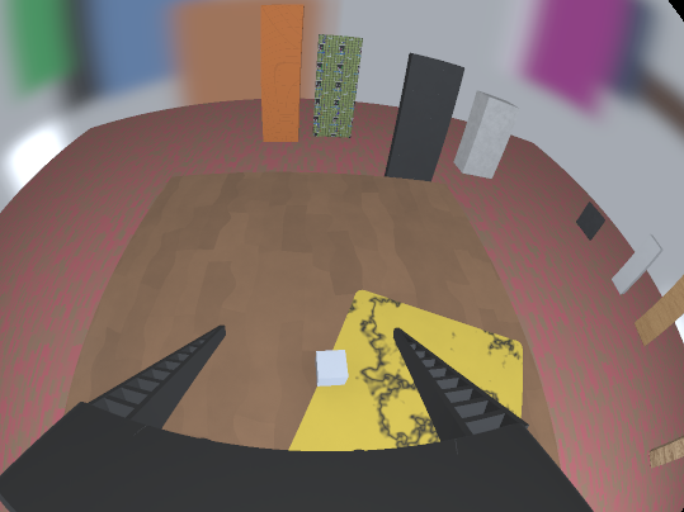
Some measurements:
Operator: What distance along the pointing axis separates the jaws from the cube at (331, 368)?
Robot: 73 mm
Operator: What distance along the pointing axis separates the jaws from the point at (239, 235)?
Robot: 239 mm
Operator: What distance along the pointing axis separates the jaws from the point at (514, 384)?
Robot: 76 mm
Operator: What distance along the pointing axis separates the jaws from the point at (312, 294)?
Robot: 168 mm
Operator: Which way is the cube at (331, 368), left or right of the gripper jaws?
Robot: right
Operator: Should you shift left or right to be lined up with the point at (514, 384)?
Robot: right
